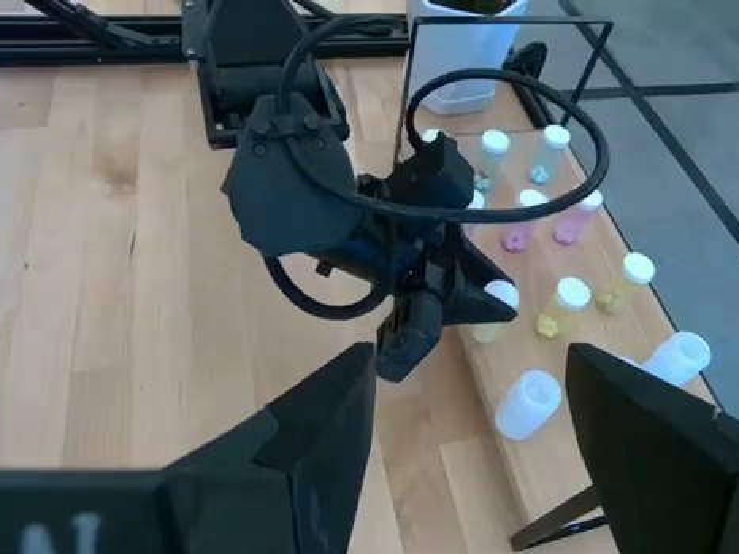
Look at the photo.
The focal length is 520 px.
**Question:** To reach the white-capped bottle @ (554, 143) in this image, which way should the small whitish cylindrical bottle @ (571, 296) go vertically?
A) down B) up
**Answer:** B

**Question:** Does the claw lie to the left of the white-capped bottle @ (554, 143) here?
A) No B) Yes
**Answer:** B

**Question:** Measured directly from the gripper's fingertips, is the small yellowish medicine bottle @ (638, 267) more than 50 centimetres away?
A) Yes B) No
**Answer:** B

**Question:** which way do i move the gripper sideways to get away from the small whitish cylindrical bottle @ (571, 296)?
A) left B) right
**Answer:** A

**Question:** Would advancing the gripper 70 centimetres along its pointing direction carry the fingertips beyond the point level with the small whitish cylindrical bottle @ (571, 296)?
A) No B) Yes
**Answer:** B

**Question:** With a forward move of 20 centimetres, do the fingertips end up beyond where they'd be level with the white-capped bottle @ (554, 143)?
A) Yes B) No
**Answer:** B

